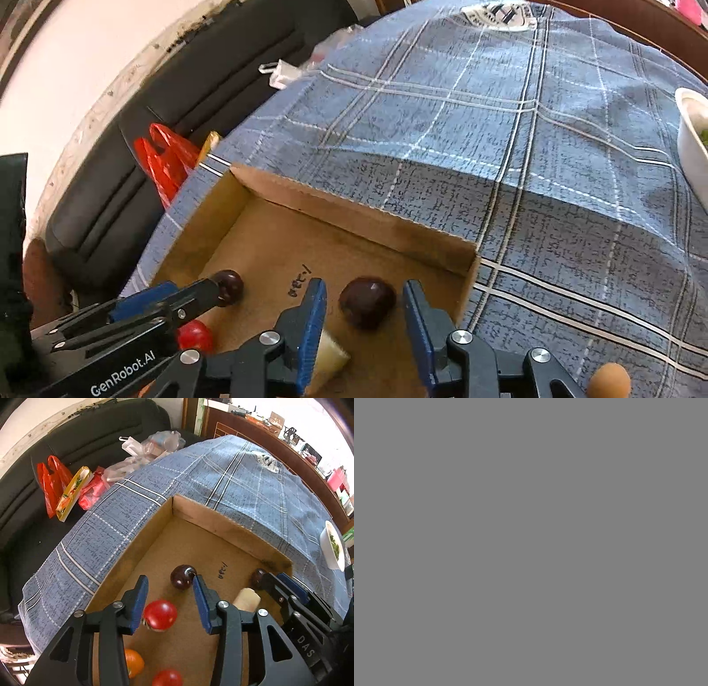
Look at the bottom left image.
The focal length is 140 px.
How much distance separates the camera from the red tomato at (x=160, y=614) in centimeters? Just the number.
11.6
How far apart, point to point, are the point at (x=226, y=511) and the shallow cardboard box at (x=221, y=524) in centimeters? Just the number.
5.2
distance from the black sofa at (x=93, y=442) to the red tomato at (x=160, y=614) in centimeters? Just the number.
95.9
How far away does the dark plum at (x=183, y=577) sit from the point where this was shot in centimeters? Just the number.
13.6
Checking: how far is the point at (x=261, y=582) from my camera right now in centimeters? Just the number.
12.1
